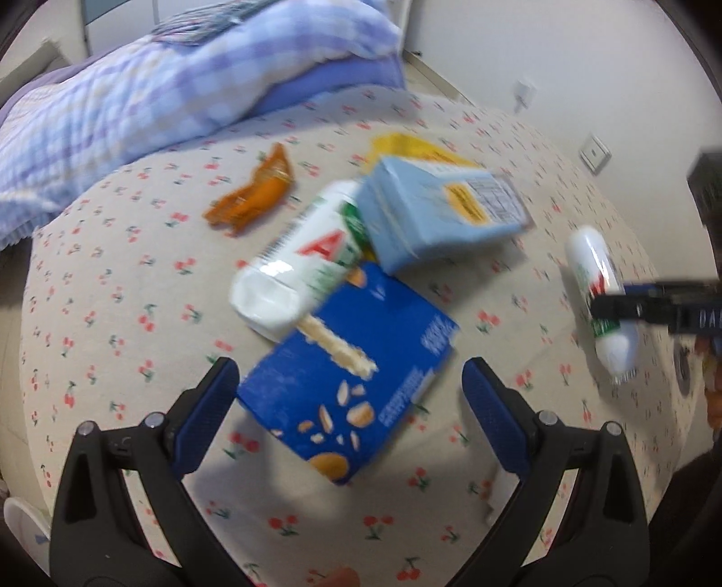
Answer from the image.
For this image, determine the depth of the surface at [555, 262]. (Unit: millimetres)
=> The surface at [555, 262] appears at a camera distance of 191 millimetres.
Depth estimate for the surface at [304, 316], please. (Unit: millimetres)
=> The distance between the lens and the surface at [304, 316] is 119 millimetres.
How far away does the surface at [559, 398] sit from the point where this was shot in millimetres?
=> The camera is separated from the surface at [559, 398] by 131 millimetres.
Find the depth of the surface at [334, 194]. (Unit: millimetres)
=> The camera depth at the surface at [334, 194] is 150 millimetres.
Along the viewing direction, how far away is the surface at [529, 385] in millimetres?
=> The distance between the lens and the surface at [529, 385] is 135 millimetres.
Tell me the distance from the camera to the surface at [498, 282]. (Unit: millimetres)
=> From where the picture was taken, the surface at [498, 282] is about 170 millimetres away.
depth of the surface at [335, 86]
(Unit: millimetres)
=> The surface at [335, 86] lies at roughly 251 millimetres from the camera.
